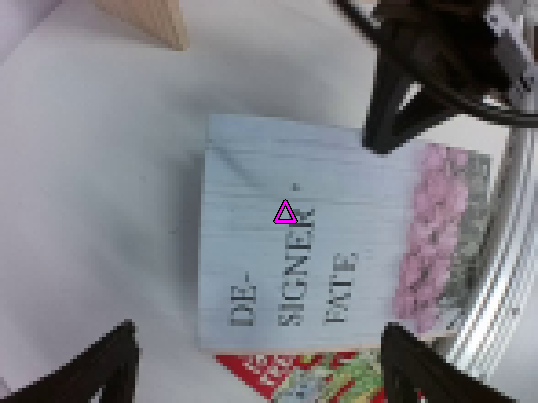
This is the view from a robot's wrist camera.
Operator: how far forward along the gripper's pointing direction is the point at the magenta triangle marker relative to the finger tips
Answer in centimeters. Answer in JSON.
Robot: {"result_cm": 9}
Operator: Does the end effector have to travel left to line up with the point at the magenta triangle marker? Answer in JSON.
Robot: {"result": false}
